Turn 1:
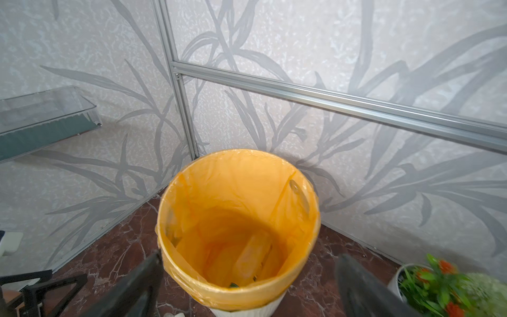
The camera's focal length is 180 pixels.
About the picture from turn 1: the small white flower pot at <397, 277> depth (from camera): 37.4 cm
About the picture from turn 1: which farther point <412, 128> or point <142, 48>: point <142, 48>
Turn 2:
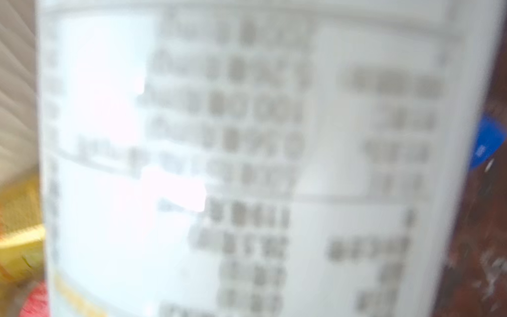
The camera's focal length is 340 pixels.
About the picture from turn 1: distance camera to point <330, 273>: 48.4 cm
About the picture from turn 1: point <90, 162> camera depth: 56.3 cm
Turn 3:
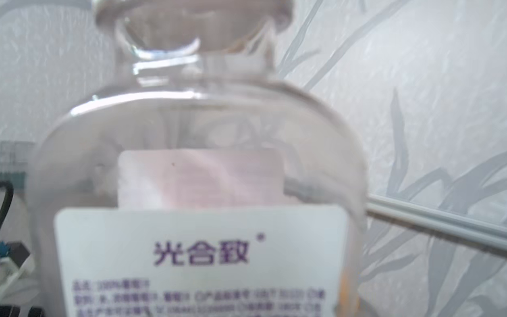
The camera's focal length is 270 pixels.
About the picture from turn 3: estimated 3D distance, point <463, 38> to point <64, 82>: 79.8 cm
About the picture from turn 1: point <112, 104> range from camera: 55.8 cm
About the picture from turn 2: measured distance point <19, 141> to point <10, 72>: 4.9 cm
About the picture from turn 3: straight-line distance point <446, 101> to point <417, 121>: 4.8 cm
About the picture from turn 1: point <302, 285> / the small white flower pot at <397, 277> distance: 21.1 cm
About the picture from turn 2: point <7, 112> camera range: 19.8 cm
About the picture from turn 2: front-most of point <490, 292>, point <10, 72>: point <10, 72>
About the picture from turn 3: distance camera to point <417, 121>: 58.2 cm
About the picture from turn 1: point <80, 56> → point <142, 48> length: 16.6 cm
